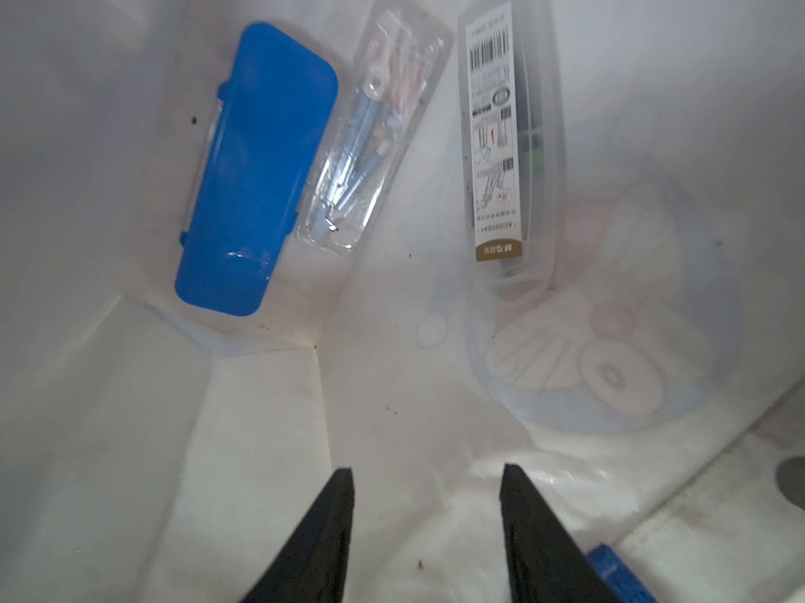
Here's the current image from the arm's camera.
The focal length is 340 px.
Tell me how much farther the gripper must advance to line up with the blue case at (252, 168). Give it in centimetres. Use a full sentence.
In the gripper's forward direction, the gap from the tips to the blue case at (252, 168) measures 17.4 centimetres.
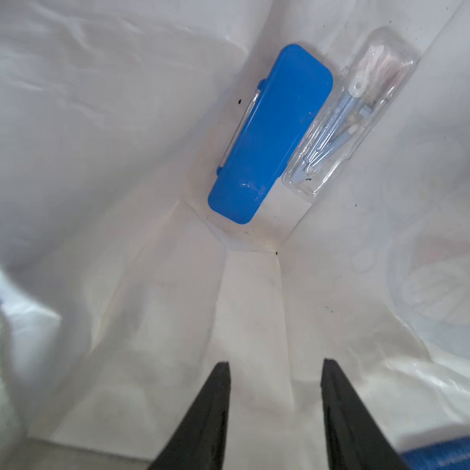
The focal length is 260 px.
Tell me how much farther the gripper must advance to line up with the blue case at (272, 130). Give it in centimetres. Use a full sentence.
In the gripper's forward direction, the gap from the tips to the blue case at (272, 130) measures 20.2 centimetres.
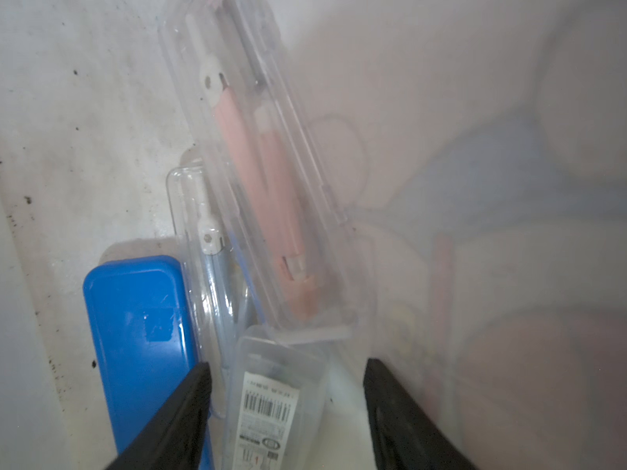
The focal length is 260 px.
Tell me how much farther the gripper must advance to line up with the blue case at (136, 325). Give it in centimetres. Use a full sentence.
In the gripper's forward direction, the gap from the tips to the blue case at (136, 325) measures 3.9 centimetres.
